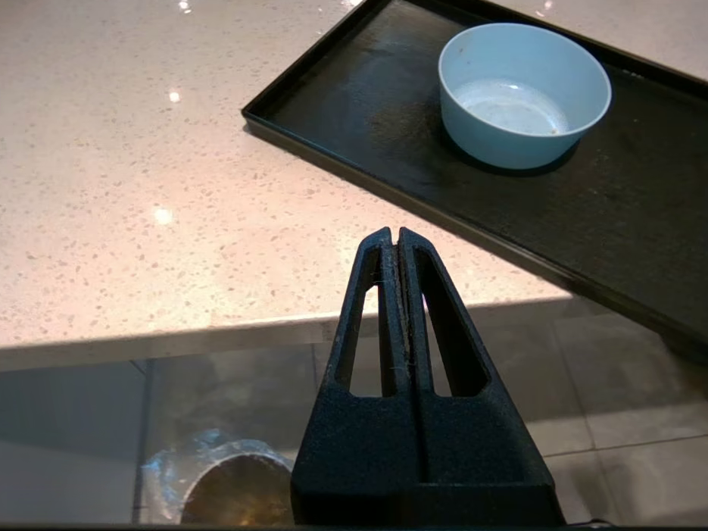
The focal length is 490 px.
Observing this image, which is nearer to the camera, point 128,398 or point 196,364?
point 128,398

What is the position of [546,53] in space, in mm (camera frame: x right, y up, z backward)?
(149, 165, -388)

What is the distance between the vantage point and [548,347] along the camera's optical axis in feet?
3.963

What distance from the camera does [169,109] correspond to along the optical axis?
39.0 centimetres

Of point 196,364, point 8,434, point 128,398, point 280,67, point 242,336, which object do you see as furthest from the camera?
point 196,364

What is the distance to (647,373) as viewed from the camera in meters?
1.191

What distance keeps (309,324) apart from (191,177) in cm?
14.1

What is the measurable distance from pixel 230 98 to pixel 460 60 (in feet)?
0.603

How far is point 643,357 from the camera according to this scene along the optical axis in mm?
1215

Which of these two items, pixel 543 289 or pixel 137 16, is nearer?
pixel 543 289

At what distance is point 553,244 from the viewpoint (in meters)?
0.337

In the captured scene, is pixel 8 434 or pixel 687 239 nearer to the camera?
pixel 687 239

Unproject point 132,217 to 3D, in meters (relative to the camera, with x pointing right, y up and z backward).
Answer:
(-0.151, 0.032, -0.334)

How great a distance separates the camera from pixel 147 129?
0.377 meters

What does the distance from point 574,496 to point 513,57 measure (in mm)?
969

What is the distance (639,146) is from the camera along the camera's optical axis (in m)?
0.390

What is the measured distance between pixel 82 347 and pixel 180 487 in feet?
1.731

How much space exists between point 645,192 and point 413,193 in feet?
0.580

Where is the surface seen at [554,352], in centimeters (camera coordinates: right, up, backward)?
(48.3, -21.2, -120.2)

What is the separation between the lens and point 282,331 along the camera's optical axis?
309 mm

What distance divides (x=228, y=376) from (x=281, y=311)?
0.875 metres

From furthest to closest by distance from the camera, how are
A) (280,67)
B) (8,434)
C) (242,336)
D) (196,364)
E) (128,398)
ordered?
(196,364) > (128,398) > (8,434) > (280,67) > (242,336)

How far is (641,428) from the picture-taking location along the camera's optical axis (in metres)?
1.119
